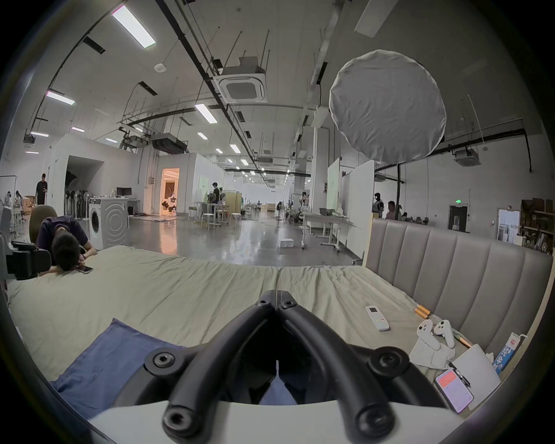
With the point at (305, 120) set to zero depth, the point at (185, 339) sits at -5.63 m.
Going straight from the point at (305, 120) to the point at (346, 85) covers 6.19 m.
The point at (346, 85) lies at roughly 0.78 m from the camera.
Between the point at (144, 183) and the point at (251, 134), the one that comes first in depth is the point at (144, 183).
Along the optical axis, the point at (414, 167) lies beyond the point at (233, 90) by 3.30 m.
